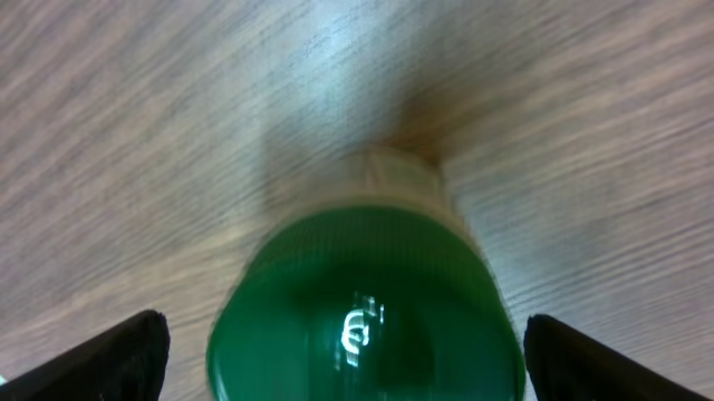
Q1. Along the camera's optical axis, how much farther is point <663, 26> than point <146, 369> (inches)? Just the number.
A1. 1.5

Q2. If I'm looking through this camera, how far away is point <640, 140> (inches)? Just the number.
A2. 5.3

Q3. need distance point <663, 26> to point <392, 303>
Use inches. Just the number.
A3. 5.4

Q4. Checking: how far is point <596, 207> from my camera right now (inches)? Just the number.
A4. 5.7

Q5. Which has the larger depth value, point <379, 138> or point <453, 310>?
A5. point <379, 138>

